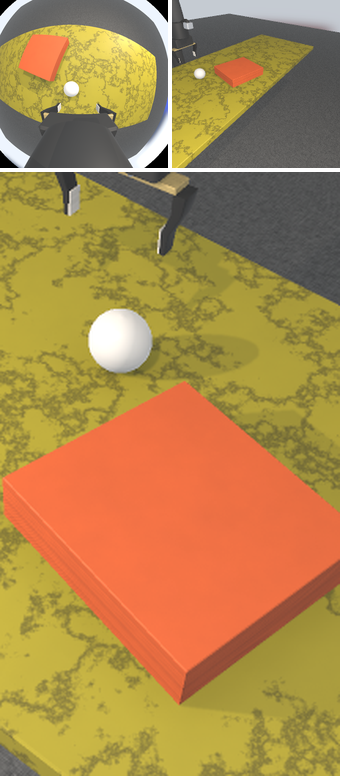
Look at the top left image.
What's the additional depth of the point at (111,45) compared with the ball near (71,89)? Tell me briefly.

My estimate is 5.5 centimeters.

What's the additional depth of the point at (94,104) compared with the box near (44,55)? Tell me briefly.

My estimate is 7.1 centimeters.

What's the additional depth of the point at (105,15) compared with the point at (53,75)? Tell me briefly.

My estimate is 61.6 centimeters.

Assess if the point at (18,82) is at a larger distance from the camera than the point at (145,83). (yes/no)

No.

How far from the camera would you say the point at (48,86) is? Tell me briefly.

Estimated at 25.8 centimeters.

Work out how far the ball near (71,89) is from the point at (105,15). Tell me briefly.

Just about 180.7 centimeters.

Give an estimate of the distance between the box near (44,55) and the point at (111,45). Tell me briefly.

Approximately 30.6 centimeters.

